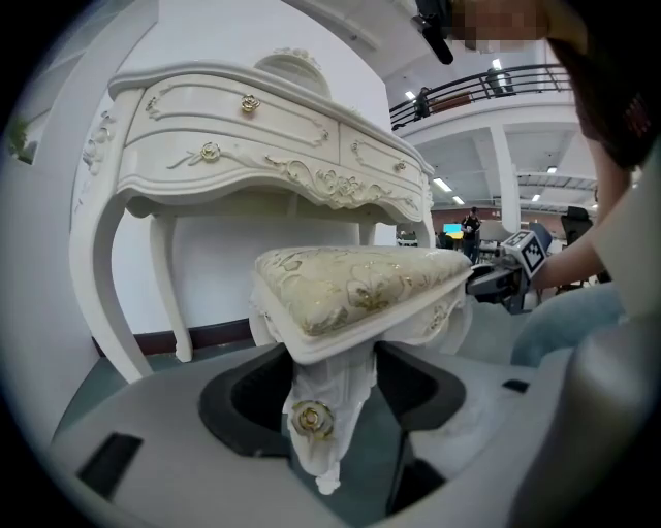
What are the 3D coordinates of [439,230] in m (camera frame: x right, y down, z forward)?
(4.284, -1.363, 5.452)

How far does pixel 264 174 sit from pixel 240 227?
42.2cm

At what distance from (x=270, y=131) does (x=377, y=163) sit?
0.277m

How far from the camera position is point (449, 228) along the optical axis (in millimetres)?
4865

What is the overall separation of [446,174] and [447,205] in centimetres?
162.0

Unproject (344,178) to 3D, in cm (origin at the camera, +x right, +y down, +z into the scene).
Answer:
(2.5, -18.1, 30.4)

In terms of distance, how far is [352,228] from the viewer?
0.877 meters

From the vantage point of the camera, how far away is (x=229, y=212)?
444 mm

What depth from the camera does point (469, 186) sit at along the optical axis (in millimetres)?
3728

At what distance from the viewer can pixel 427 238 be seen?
0.563 m

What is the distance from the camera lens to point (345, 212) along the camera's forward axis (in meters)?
0.737

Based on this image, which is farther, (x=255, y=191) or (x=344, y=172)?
(x=255, y=191)

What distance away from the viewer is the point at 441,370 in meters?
0.058

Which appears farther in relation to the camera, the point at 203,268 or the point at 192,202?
the point at 203,268

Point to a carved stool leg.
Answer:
[315, 413]

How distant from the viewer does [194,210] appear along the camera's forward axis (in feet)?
1.241

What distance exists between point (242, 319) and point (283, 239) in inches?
15.67

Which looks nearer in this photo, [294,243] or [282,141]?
[282,141]
